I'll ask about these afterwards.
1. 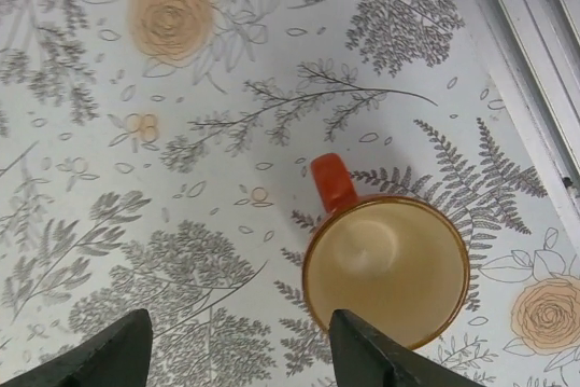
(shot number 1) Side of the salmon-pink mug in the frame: right.
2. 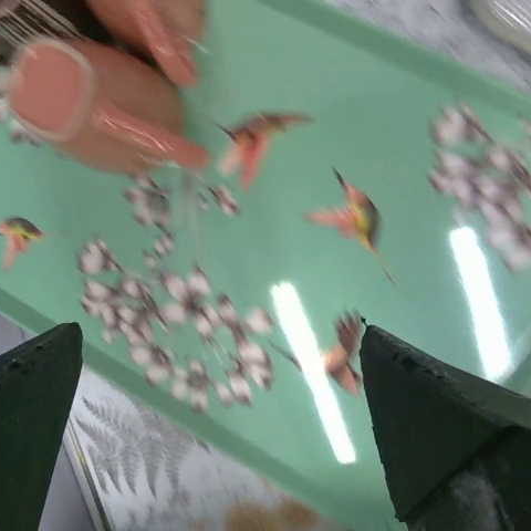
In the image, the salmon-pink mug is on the left.
